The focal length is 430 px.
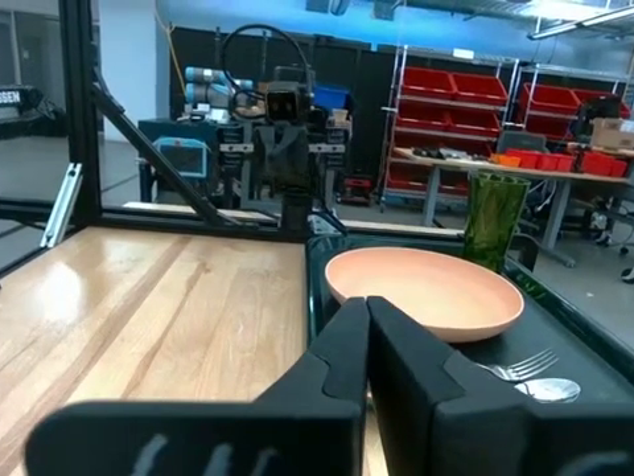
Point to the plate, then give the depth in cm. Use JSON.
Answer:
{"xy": [425, 291], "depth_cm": 56.7}

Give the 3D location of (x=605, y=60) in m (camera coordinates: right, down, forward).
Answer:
(3.165, -1.947, 4.605)

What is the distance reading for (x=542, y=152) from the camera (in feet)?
11.160

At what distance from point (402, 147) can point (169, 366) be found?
3.666 m

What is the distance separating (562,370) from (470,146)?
3.637 m

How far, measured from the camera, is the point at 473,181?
2.097 feet

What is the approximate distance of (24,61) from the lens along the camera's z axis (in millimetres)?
4410

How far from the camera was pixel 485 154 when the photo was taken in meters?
3.742

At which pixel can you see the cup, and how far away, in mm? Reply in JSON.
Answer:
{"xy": [494, 218], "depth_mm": 621}

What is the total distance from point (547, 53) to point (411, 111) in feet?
6.825

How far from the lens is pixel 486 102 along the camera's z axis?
366.2 centimetres

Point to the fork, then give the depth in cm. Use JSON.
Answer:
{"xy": [518, 366], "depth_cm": 42.3}

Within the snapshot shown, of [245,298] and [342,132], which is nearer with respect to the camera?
[245,298]

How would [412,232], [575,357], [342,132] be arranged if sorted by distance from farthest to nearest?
[412,232], [342,132], [575,357]

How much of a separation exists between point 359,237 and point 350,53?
3.524 m

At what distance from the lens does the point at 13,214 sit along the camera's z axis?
69.4cm

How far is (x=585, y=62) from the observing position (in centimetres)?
460.9

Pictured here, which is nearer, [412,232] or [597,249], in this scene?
[412,232]

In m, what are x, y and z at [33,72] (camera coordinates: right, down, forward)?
(-2.942, -1.721, 4.435)

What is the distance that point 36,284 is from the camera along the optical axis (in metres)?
0.491
